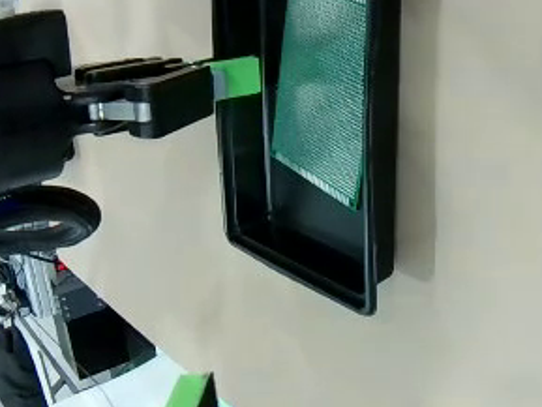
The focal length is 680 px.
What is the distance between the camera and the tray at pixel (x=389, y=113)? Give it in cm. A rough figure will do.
Close to 32 cm.
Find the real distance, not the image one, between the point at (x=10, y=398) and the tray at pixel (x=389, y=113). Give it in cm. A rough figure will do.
Roughly 194 cm.
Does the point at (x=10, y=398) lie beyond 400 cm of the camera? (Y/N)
N
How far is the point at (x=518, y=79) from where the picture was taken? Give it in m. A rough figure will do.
Its depth is about 0.26 m.
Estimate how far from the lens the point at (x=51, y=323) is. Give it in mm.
Approximately 2370 mm.
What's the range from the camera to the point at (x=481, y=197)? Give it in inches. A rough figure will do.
It's roughly 12 in from the lens.
